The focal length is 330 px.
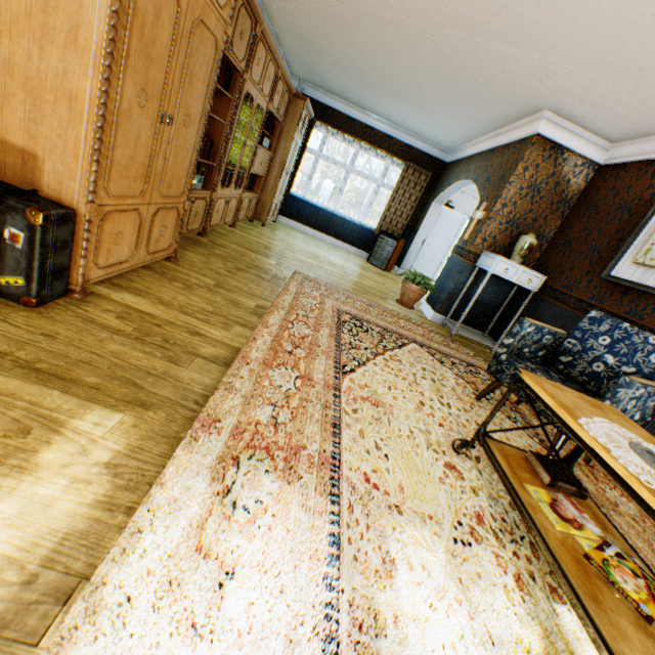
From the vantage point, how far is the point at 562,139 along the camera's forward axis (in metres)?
4.46

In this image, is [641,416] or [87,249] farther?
[641,416]

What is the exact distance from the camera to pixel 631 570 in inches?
57.7

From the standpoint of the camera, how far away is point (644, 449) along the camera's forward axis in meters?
1.48

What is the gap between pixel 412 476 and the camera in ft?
5.97

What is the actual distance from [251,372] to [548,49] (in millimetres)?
4126

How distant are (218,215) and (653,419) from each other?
5.51 meters

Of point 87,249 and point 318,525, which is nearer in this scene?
point 318,525

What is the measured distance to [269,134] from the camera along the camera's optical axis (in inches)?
245

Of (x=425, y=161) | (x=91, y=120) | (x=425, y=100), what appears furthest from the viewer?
(x=425, y=161)

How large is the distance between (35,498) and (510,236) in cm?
581

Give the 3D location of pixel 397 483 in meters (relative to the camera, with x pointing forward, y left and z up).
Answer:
(1.72, -0.37, -0.82)

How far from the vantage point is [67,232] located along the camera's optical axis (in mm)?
1842

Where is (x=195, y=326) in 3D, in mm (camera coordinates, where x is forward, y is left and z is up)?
(2375, 954, 4)

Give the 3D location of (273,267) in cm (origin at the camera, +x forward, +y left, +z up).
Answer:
(462, 76, 84)

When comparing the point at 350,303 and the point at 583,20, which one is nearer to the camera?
the point at 583,20

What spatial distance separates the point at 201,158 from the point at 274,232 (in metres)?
3.30

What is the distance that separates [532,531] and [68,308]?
2745 mm

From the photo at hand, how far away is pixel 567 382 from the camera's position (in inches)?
112

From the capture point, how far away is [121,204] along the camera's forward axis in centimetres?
219

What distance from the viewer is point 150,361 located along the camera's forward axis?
1851 millimetres

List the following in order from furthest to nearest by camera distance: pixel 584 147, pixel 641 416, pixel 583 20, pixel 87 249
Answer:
pixel 584 147
pixel 583 20
pixel 641 416
pixel 87 249

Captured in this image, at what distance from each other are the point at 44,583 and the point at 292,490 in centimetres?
81
